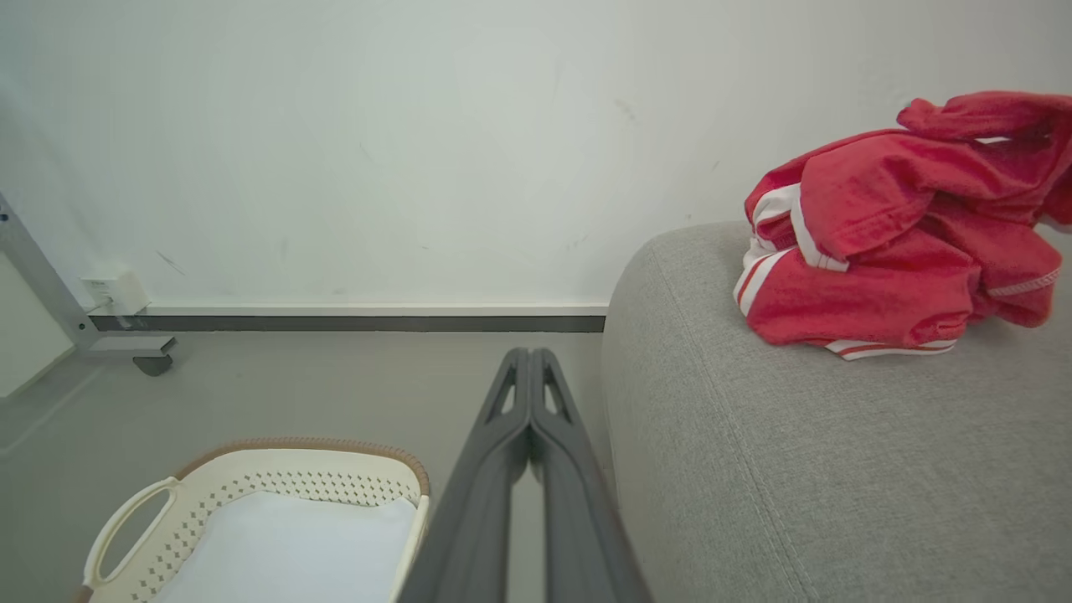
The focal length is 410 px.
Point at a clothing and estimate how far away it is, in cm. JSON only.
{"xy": [887, 242], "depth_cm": 23.7}
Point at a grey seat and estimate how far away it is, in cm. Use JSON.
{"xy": [795, 469], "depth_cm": 22.3}
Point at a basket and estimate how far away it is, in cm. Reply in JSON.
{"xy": [293, 469], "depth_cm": 49.3}
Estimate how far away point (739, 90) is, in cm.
59.8
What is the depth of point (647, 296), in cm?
42.1
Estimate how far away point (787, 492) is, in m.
0.217
